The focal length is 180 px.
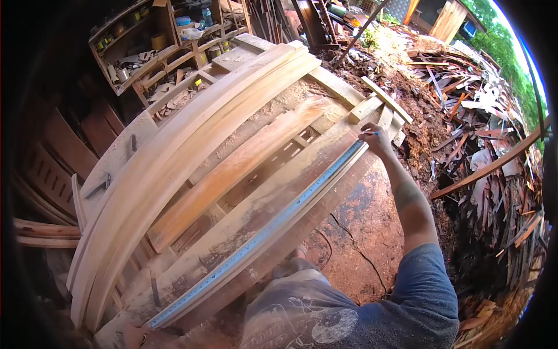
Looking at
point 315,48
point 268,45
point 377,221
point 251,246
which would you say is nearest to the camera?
point 251,246

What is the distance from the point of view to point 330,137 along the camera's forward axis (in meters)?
0.657

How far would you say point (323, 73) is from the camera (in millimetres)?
831

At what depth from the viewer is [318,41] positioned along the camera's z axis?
211.1cm

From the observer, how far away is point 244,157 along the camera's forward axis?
0.609 m

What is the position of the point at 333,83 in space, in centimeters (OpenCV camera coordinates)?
(25.7, -50.2, 80.8)

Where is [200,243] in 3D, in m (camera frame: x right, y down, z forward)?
(-0.263, 0.198, 0.492)

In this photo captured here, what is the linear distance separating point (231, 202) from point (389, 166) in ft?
2.546

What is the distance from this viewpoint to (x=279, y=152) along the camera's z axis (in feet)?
3.496

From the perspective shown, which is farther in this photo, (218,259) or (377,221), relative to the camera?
(377,221)

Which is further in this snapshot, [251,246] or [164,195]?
[164,195]

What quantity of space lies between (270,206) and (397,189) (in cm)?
37.6

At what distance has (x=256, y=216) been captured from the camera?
54.6 centimetres

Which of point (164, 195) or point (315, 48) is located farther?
point (315, 48)

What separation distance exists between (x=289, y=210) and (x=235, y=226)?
0.638 feet

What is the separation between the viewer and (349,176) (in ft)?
2.036

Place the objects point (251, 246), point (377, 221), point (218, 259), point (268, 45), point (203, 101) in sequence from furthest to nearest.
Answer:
point (377, 221)
point (268, 45)
point (203, 101)
point (218, 259)
point (251, 246)

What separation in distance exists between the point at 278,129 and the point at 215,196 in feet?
1.084

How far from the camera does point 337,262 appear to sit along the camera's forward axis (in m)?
1.279

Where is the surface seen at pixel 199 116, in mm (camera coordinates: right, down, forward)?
(-299, -223, 551)

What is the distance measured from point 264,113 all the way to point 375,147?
1.599 ft

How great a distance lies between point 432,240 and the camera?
0.870 feet

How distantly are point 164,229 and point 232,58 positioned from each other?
100.4cm
